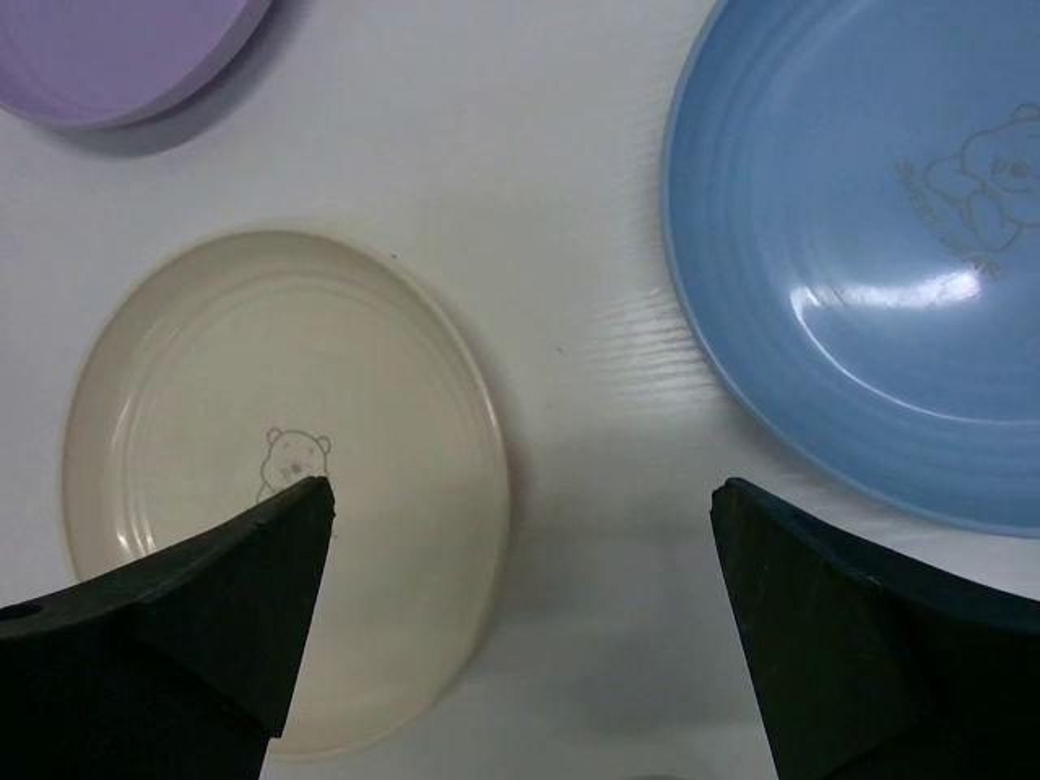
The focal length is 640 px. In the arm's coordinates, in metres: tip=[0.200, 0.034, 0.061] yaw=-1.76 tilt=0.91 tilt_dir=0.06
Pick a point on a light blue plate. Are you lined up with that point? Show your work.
Light blue plate: pixel (845, 277)
Where the gripper would land, going straight down: (590, 463)
Offset right in the picture ≈ 0.082 m
Offset up in the picture ≈ 0.060 m
Picture right, in the arm's axes = (cos(yaw), sin(yaw)) = (cos(-1.76), sin(-1.76)) = (-0.188, -0.982)
Picture up, in the arm's axes = (-sin(yaw), cos(yaw)) = (0.982, -0.188)
Move = offset right * picture right + offset up * picture up = 0.082 * (-0.188, -0.982) + 0.060 * (0.982, -0.188) = (0.044, -0.092) m
Target = tip + move = (0.200, 0.034) + (0.044, -0.092) = (0.244, -0.058) m
Distance to move = sqrt(0.044^2 + (-0.092)^2) = 0.102 m
Lined up (within 0.02 m)? 0.102 >= 0.02, so no
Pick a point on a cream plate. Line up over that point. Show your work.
Cream plate: pixel (212, 374)
Where the gripper would land, going straight down: (590, 463)
Offset right in the picture ≈ -0.158 m
Offset up in the picture ≈ 0.035 m
Picture right, in the arm's axes = (cos(yaw), sin(yaw)) = (cos(-1.76), sin(-1.76)) = (-0.188, -0.982)
Picture up, in the arm's axes = (-sin(yaw), cos(yaw)) = (0.982, -0.188)
Move = offset right * picture right + offset up * picture up = -0.158 * (-0.188, -0.982) + 0.035 * (0.982, -0.188) = (0.064, 0.149) m
Target = tip + move = (0.200, 0.034) + (0.064, 0.149) = (0.264, 0.183) m
Distance to move = sqrt(0.064^2 + 0.149^2) = 0.162 m
Lined up before moving (within 0.02 m)? 0.162 >= 0.02, so no
